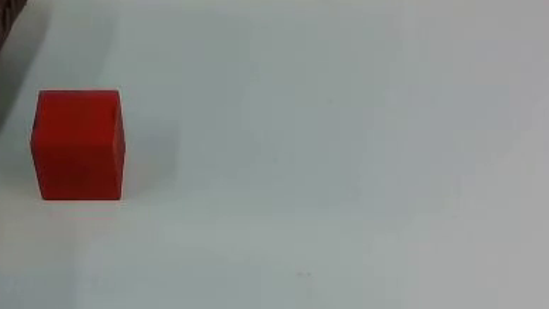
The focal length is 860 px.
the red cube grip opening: 0.06 m
